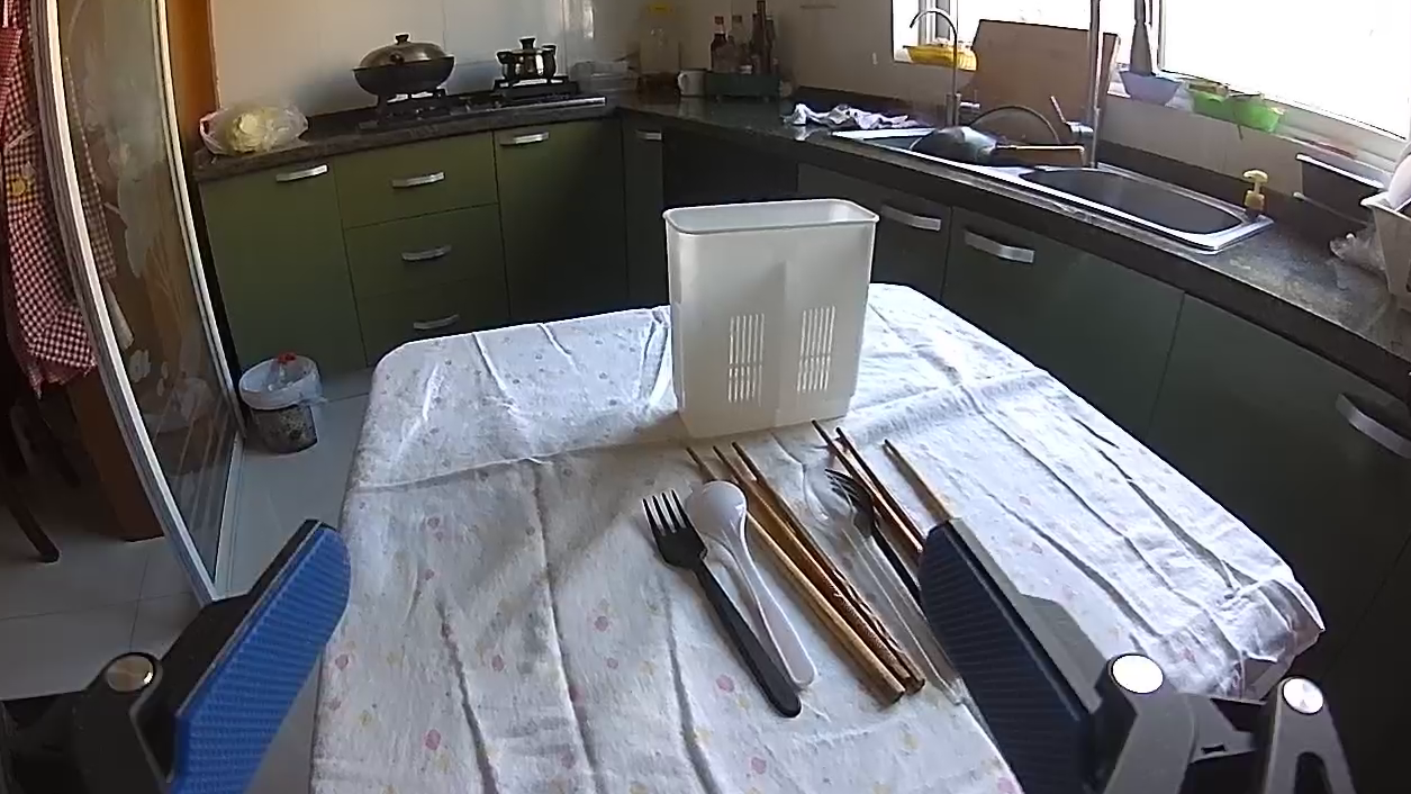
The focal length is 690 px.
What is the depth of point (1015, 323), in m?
0.894
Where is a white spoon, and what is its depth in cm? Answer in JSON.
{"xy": [747, 568], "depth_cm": 37.6}
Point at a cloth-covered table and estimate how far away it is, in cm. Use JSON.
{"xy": [595, 725], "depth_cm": 28.2}
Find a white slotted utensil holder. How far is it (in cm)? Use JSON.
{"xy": [769, 321], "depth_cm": 47.4}
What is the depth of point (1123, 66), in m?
1.100
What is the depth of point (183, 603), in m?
1.197
